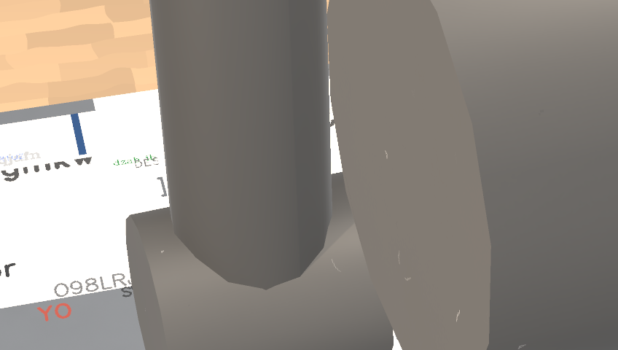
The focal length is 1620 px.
Estimate the camera's range to the surface at column 162, row 306. (in cm) Number only. Answer: 74.3
So how much further back is the surface at column 292, row 196 than the surface at column 500, row 31, then (cm)? Number only. Answer: 43.2
checking depth order, the surface at column 334, row 162 or the surface at column 5, row 75 nearer the camera? Answer: surface at column 334, row 162
Quick one: depth of the surface at column 512, row 13 (cm)? Number only. Answer: 30.0
The surface at column 564, row 327 is how far from the camera (cm)? Number only. Answer: 31.0
Compute the norm of the vector from the surface at column 334, row 162 to the surface at column 292, row 196. (in cm) Number only. Answer: 34.9
